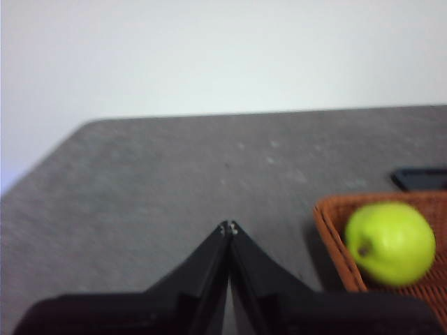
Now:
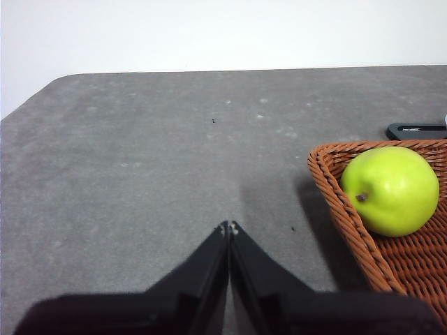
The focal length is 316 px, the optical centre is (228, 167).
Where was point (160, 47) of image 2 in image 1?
[179, 94]
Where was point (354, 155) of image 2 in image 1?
[357, 208]
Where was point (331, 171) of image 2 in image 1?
[335, 223]
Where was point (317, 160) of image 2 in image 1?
[322, 215]
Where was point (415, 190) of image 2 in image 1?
[411, 245]
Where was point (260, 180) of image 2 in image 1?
[270, 226]
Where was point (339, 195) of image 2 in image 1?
[341, 249]
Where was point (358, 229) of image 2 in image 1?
[358, 285]
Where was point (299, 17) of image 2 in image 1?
[308, 64]
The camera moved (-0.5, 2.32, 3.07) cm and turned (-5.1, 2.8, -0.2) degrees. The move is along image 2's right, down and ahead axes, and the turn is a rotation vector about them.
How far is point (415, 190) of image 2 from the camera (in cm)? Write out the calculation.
Match in image 1: (411, 245)
Lens distortion: small
Without the rotation = (411, 245) rotated by (5.1, -2.8, 0.2) degrees = (388, 215)
Parallax in x = 388 − 415 = -27 px
Pixels from centre = 388 − 228 = 160 px
Depth = (focal length × move right − pixels from centre × move ahead) ÷ parallax = (316 × (-0.5) − 160 × 3.07) ÷ (-27) = (-158 − 491.2) ÷ (-27) = -649.2 ÷ (-27) = 24.0 cm
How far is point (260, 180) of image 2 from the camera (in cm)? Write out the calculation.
Match in image 1: (270, 226)
Lens distortion: small
Without the rotation = (270, 226) rotated by (5.1, -2.8, 0.2) degrees = (254, 197)
Parallax in y = 197 − 180 = 17 px
Pixels from centre = 197 − 167 = 30 px
Depth = (focal length × move down − pixels from centre × move ahead) ÷ parallax = (316 × 2.32 − 30 × 3.07) ÷ 17 = (733.12 − 92.1) ÷ 17 = 641.02 ÷ 17 = 37.7 cm
